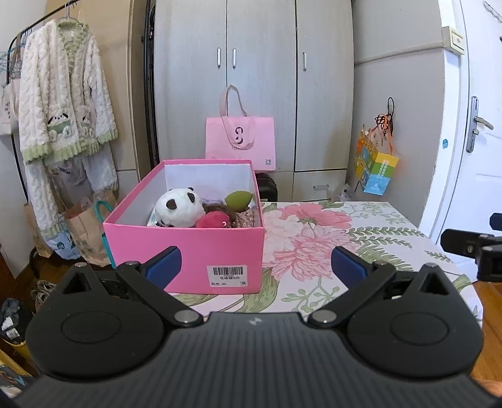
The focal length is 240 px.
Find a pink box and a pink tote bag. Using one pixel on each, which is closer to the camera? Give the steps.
Pink box: pixel (204, 248), depth ≈ 26.0 cm
Pink tote bag: pixel (248, 138), depth ≈ 102.8 cm
Comparison: 26.0 < 102.8
Closer: pink box
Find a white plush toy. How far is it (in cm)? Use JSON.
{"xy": [178, 207], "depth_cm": 35.3}
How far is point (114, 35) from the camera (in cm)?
86.6
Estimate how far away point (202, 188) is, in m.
0.528
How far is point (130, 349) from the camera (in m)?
0.042
